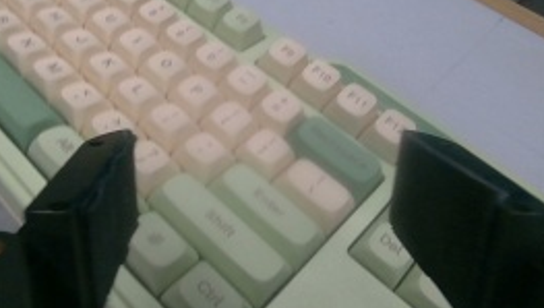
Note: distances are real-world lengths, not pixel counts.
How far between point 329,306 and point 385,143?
71 mm

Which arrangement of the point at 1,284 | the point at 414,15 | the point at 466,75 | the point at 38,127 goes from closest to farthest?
the point at 1,284
the point at 38,127
the point at 466,75
the point at 414,15

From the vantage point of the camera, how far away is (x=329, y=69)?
0.20 metres

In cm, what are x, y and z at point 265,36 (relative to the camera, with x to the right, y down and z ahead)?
(-0.4, -5.7, 21.9)

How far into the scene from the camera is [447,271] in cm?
8.8

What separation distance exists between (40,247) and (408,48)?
28.6 centimetres

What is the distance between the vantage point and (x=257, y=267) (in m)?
0.14

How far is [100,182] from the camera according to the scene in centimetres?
7.6

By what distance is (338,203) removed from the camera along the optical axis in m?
0.16

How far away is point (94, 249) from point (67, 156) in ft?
0.28

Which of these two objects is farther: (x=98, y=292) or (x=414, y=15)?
(x=414, y=15)

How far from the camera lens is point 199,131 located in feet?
0.56

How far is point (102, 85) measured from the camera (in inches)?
6.81

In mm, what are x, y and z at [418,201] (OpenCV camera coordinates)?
(30, 10, 98)

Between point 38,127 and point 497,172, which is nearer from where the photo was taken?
point 497,172

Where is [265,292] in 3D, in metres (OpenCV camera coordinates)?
(-0.002, 0.042, 0.136)

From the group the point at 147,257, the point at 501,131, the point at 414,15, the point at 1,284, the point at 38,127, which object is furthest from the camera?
the point at 414,15

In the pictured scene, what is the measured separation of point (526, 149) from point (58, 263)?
0.884 ft

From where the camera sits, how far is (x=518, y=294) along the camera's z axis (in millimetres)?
78

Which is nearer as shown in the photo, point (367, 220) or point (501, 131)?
point (367, 220)

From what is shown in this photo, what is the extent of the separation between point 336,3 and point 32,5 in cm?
20.9

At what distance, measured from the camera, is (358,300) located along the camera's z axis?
146 millimetres
